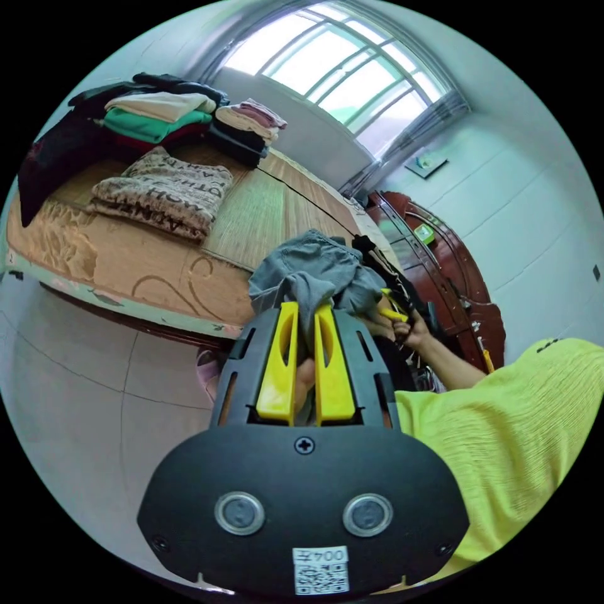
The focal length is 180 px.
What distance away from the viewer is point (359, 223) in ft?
5.367

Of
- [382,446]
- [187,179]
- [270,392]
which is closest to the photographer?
[382,446]

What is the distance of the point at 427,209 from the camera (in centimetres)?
161.5

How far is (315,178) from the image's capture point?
1.585 metres

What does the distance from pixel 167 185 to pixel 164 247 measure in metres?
0.169

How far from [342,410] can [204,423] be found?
88.6cm

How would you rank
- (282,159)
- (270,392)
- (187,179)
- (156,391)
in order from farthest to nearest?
(282,159), (156,391), (187,179), (270,392)

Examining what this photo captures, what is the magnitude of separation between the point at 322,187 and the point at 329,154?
3.690 ft

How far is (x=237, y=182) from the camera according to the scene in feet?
1.971

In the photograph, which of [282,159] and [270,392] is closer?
[270,392]

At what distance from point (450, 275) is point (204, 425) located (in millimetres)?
2078

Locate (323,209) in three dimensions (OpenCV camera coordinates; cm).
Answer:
(12.2, -66.1, 109.0)

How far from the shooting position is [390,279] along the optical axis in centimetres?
107.8

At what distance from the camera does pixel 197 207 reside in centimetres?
30.4

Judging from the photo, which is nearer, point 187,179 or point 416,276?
point 187,179

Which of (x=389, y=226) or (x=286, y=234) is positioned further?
(x=389, y=226)

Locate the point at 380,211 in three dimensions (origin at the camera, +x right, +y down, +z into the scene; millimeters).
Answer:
(979, -1235, 1969)

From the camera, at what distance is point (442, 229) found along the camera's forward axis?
142.1 centimetres

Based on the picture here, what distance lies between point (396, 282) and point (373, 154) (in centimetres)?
245.0

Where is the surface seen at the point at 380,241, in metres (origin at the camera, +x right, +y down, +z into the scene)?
(0.754, -0.658, 1.596)

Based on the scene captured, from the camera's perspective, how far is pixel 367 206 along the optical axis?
2.177m

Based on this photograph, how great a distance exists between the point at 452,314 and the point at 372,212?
1652mm

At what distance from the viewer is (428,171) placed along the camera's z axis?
161.9cm
